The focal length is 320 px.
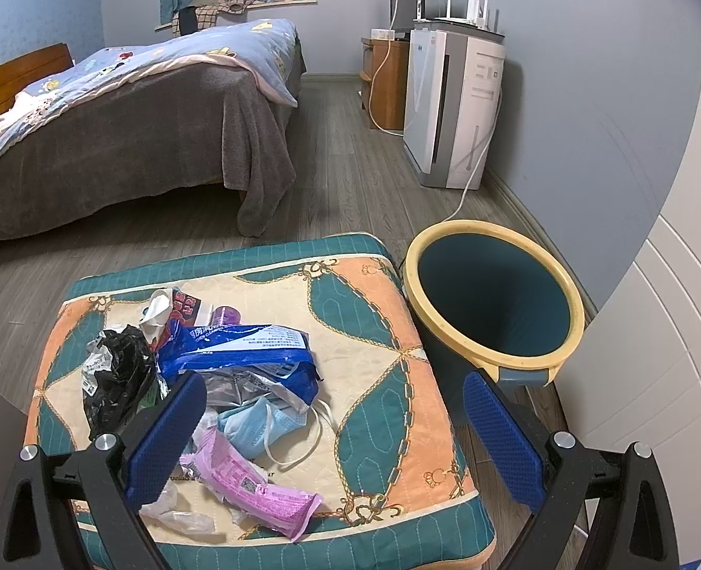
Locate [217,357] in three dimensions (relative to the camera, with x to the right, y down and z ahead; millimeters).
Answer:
(-114, 63, 255)

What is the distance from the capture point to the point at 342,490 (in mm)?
228

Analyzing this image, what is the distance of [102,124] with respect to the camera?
2.023 ft

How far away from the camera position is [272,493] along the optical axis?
0.207 m

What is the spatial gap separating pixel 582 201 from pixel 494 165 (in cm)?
49.2

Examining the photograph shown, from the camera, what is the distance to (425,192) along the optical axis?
105.5 centimetres

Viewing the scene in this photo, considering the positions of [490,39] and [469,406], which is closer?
[469,406]

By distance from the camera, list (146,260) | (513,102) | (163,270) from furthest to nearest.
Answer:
(513,102)
(146,260)
(163,270)

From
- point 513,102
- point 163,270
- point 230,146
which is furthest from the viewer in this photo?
point 513,102

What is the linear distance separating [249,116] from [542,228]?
0.853m

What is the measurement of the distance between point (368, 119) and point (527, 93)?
1083 millimetres

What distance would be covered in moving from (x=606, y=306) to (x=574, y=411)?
0.208 metres

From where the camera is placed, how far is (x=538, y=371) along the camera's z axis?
11.24 inches

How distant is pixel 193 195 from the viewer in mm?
1011

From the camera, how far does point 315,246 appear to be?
435mm

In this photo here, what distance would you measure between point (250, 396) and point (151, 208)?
1.006m

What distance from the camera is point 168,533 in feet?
0.596

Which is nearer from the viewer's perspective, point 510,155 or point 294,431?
point 294,431

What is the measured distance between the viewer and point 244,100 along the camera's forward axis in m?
0.641

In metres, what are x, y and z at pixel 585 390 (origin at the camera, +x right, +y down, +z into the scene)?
(0.426, 0.187, 0.438)

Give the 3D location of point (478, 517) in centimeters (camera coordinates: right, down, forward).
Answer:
(11.3, 19.9, 20.4)

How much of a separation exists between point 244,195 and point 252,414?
0.704 metres

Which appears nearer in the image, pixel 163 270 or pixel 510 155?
pixel 163 270
